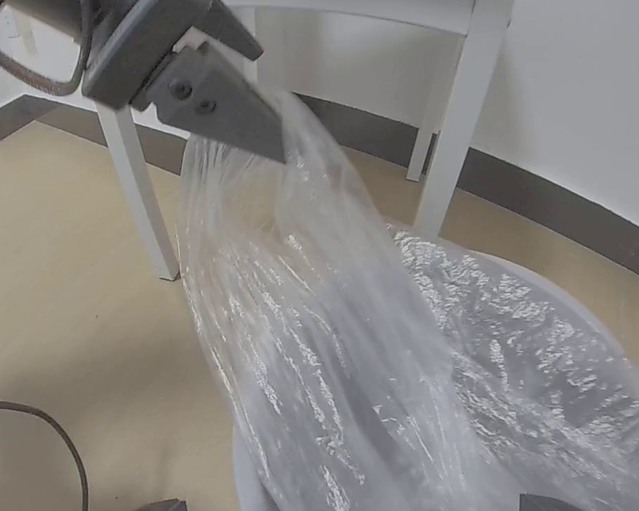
**Who is nearer to the camera, the point at column 88, row 333 or the point at column 88, row 90? Reply in plain English.**
Comparing how far the point at column 88, row 333 and the point at column 88, row 90 are from the camera, the nearer is the point at column 88, row 90.

**The point at column 203, row 119 or the point at column 505, row 129, farther from camera? Reply in plain English.**
Between the point at column 203, row 119 and the point at column 505, row 129, the object deeper in the scene is the point at column 505, row 129.

**I need the actual distance from the point at column 203, row 119 to the point at column 417, row 153, not the on-screen one. Report lengths in inches. Reply in plain English.**
The real-world distance between the point at column 203, row 119 and the point at column 417, row 153 is approximately 24.2 in.

**what is distance between the point at column 88, row 90 and the point at column 88, row 333
Report lengths in inches. Reply in plain English.**
The point at column 88, row 90 and the point at column 88, row 333 sit about 17.5 in from each other.

**How far would I have to move to get from the point at column 504, row 20 to the point at column 505, row 129 in a straight line? Report lengths in inches. Reply in plain English.**
From the point at column 504, row 20 to the point at column 505, row 129 it is 18.1 in.

**The point at column 417, row 153 is how far from the camera? Report lengths in inches. Reply in plain English.**
From the lens, the point at column 417, row 153 is about 26.7 in away.

